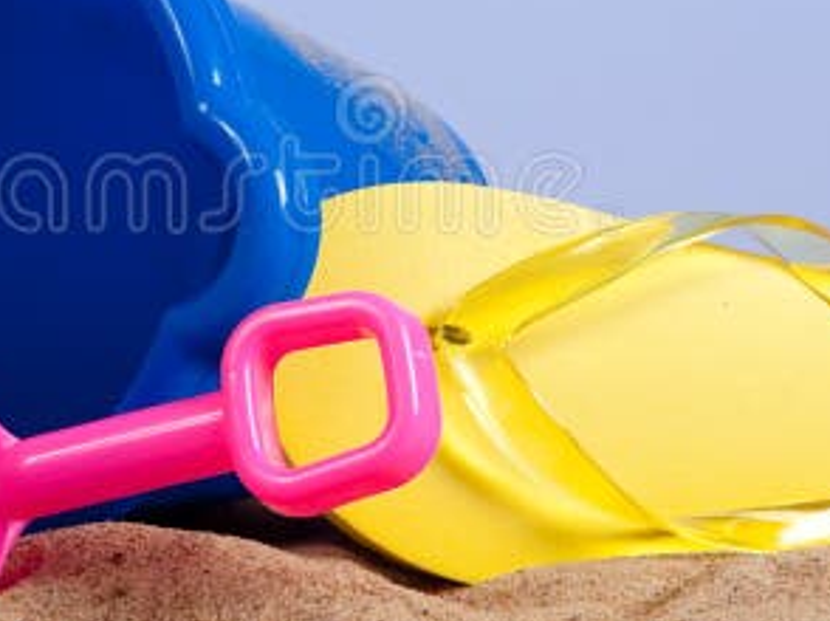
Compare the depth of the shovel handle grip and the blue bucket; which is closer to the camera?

the shovel handle grip

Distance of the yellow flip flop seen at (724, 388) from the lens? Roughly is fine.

96 cm

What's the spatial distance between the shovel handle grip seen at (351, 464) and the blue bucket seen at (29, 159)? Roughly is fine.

20 cm

